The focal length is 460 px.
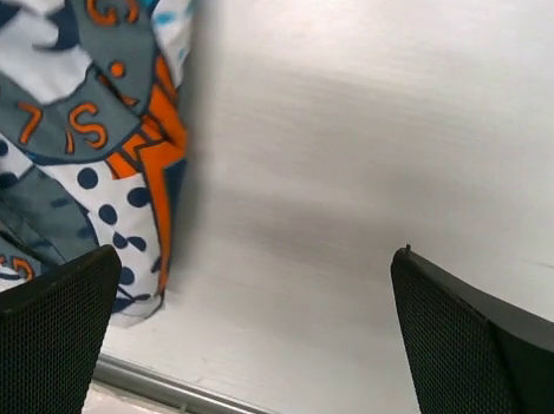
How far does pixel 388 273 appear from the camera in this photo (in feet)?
0.780

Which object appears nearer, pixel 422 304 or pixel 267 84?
pixel 422 304

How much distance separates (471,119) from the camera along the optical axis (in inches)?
7.72

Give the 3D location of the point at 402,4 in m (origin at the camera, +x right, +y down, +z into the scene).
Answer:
(0.050, -0.081, 0.183)

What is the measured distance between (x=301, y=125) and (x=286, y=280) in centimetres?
8.7

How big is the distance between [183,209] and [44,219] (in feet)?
0.243

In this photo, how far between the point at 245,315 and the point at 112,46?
16.0cm

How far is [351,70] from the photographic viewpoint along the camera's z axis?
0.199 m

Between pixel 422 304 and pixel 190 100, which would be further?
pixel 190 100

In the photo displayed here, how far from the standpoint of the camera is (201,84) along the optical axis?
21.6 cm

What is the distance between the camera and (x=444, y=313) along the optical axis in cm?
10.6

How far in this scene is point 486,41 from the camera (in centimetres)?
18.2

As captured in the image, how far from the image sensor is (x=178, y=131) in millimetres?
217

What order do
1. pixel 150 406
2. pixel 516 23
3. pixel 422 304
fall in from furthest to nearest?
pixel 150 406
pixel 516 23
pixel 422 304

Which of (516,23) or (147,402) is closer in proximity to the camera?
(516,23)

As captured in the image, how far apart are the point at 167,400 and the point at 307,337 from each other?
4.85 inches

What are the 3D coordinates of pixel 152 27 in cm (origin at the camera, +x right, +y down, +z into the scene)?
(-5.4, -7.8, 19.9)

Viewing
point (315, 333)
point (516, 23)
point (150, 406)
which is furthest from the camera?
point (150, 406)

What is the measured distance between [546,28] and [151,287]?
213 mm

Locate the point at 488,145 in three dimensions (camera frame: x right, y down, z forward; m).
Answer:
(0.091, -0.027, 0.199)

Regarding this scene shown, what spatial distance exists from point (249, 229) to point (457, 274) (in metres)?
0.107

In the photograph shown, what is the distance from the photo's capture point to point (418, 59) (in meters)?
0.191

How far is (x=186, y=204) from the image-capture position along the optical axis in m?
0.248
